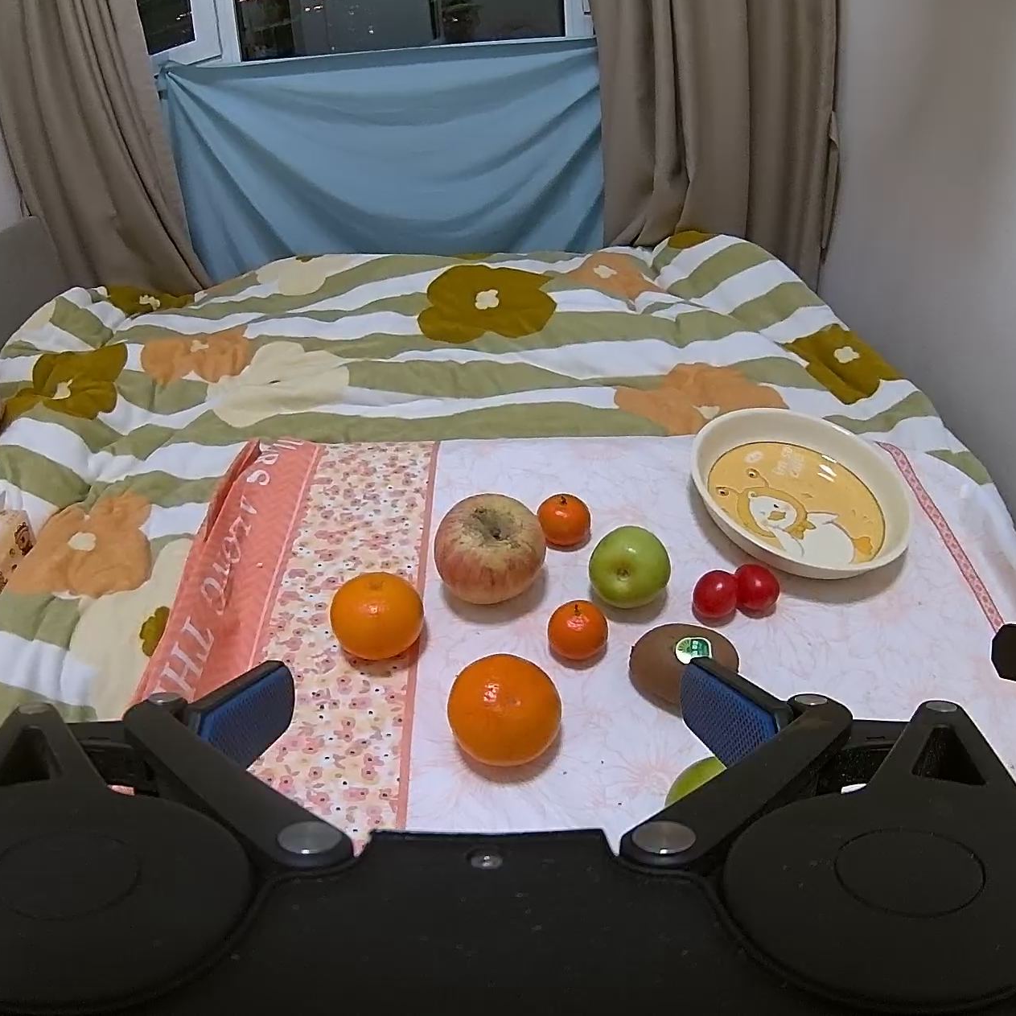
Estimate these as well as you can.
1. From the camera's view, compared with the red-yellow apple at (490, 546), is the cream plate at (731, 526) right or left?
right
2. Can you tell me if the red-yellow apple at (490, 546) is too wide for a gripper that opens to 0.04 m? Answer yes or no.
yes
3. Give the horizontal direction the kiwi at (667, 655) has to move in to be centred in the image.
left
